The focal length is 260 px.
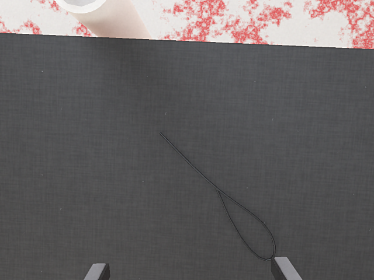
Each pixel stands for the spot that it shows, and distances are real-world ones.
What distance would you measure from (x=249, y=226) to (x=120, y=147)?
8.81 inches

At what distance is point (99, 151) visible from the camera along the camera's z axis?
38.0 cm

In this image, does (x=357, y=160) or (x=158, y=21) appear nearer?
(x=357, y=160)

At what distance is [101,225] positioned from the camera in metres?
0.390

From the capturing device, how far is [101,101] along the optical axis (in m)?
0.373

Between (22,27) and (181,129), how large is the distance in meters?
1.165

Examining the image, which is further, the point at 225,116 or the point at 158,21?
the point at 158,21

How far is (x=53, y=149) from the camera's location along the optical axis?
1.254 ft

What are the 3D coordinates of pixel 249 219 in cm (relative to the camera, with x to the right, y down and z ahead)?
(9.2, 11.8, 38.0)

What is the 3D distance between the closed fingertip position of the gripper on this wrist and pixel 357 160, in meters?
0.316

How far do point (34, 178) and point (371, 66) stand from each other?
20.06 inches

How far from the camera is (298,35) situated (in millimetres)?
1105

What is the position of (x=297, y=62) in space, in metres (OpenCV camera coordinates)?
(0.153, -0.109, 0.358)

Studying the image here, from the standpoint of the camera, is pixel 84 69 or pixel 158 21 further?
pixel 158 21

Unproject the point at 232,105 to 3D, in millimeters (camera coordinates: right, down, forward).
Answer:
(65, -50, 367)

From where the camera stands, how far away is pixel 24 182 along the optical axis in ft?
1.274

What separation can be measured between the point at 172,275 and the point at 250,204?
0.529 feet

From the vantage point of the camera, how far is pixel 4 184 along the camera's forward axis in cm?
39.0

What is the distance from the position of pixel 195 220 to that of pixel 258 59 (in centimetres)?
24.9

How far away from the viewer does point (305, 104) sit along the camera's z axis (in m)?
0.363

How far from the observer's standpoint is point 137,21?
480 mm

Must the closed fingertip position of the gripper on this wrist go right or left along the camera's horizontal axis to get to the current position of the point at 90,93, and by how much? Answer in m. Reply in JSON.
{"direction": "left", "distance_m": 0.142}

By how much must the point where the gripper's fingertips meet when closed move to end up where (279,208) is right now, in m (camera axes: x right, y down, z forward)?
(0.133, 0.017, 0.208)

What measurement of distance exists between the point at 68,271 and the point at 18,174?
0.168 metres
